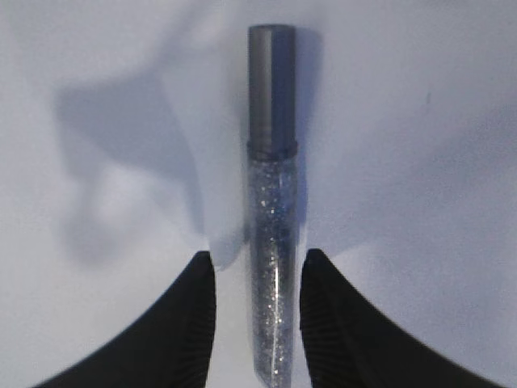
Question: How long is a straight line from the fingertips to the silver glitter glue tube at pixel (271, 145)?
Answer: 3.8 cm

